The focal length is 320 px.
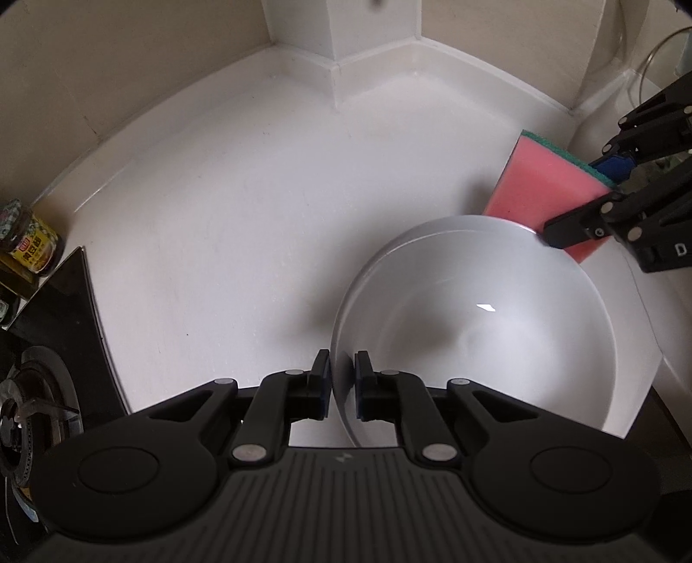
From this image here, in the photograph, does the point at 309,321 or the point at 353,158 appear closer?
the point at 309,321

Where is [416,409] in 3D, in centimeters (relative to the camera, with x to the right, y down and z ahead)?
(2.0, 3.2, 7.8)

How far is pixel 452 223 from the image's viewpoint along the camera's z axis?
169 millimetres

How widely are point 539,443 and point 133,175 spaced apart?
0.494m

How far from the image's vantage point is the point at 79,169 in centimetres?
31.8

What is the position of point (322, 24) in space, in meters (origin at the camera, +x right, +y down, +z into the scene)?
(-0.022, -0.305, 0.283)

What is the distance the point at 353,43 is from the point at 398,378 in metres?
0.409

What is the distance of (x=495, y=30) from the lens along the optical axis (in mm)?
229

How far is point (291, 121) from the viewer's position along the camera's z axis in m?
0.366

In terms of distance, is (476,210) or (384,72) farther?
(384,72)

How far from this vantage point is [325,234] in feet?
0.930

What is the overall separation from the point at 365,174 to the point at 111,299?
299 mm

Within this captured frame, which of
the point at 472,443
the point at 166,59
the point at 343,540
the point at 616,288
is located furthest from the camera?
the point at 166,59

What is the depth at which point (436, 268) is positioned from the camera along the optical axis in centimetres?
18.0

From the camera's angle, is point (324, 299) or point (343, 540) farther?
point (324, 299)

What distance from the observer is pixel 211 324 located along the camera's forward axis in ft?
0.839

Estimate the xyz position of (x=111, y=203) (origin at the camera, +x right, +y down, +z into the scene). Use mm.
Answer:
(-311, -113, 345)

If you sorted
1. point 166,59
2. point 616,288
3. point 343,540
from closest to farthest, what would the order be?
point 343,540 → point 616,288 → point 166,59

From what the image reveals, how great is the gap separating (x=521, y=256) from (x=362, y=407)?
131mm

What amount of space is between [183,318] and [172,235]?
0.100 meters

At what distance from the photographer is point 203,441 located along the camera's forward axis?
2.49 inches

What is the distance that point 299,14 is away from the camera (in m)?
0.262

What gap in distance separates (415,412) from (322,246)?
21.5 cm
